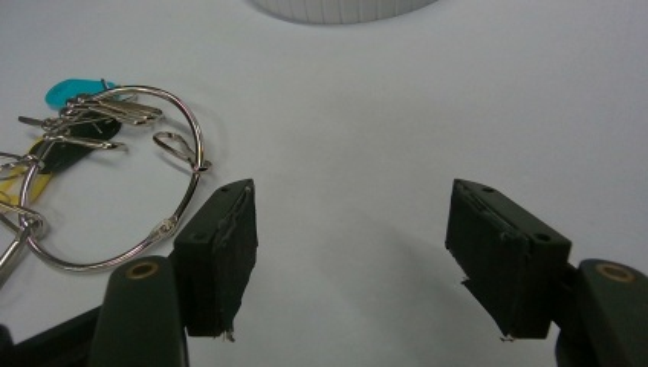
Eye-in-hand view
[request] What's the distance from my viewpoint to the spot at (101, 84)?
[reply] The depth of the spot at (101, 84) is 0.190 metres.
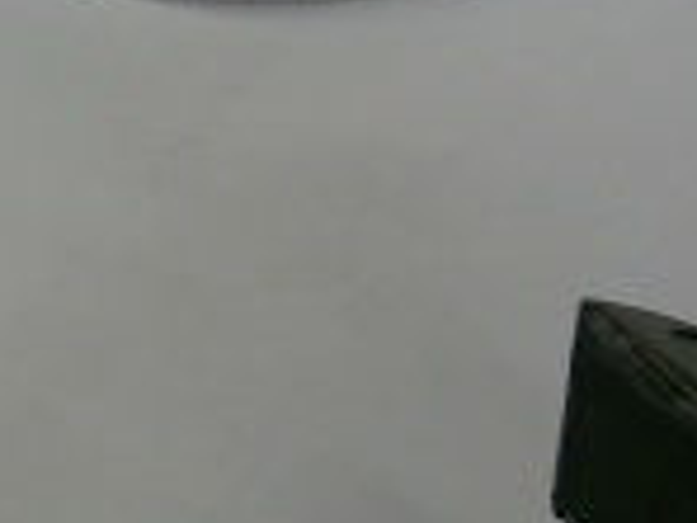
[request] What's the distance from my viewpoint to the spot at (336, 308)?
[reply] The depth of the spot at (336, 308) is 0.177 metres.
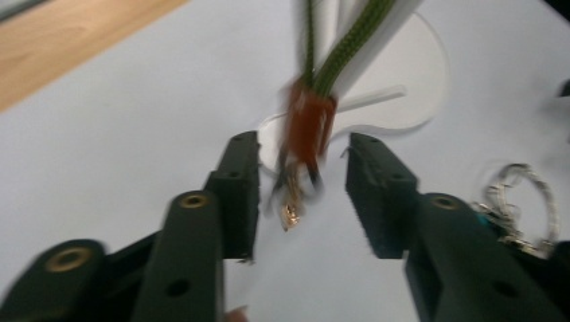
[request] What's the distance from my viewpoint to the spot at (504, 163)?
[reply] The depth of the spot at (504, 163) is 0.313 metres.
